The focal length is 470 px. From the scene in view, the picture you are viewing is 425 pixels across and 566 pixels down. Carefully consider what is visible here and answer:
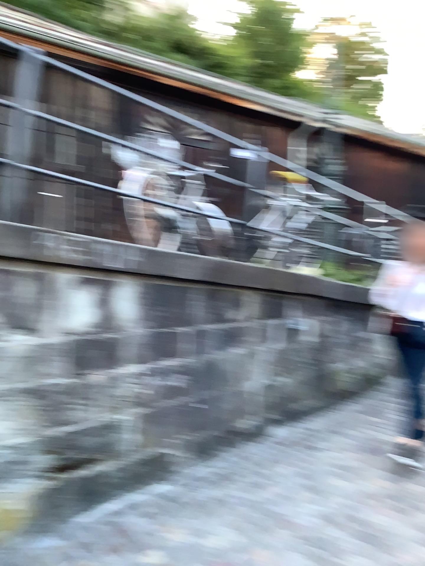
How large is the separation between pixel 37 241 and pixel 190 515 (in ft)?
5.66

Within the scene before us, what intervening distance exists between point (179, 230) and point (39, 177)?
5.29 feet

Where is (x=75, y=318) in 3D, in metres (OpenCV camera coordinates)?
(-0.76, 0.23, 2.62)

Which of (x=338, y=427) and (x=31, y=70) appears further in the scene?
(x=338, y=427)

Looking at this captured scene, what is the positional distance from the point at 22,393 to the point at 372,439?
2655 millimetres

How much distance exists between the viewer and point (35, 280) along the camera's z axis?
8.06ft

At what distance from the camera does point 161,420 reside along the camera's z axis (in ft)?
10.1

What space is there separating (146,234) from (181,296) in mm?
834

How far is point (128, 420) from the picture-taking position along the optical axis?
289 cm

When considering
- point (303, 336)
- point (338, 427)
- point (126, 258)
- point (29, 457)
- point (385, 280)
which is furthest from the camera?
point (303, 336)

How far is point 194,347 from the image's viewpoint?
3.30 meters

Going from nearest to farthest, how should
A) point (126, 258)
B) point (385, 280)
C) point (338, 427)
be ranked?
point (126, 258), point (385, 280), point (338, 427)

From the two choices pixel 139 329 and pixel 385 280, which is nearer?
pixel 139 329

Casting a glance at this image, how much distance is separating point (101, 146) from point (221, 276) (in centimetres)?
122

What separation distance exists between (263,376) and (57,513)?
74.1 inches

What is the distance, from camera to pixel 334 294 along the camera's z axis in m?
4.41

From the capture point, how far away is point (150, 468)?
9.95 ft

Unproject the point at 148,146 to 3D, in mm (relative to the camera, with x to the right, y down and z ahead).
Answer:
(-478, -990, 3555)

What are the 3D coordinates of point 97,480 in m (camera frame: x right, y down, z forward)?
(-0.67, 1.19, 2.74)

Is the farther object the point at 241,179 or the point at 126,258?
the point at 241,179

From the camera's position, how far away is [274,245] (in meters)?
4.55

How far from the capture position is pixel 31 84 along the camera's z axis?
253 centimetres

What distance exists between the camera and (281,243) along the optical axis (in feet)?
15.2
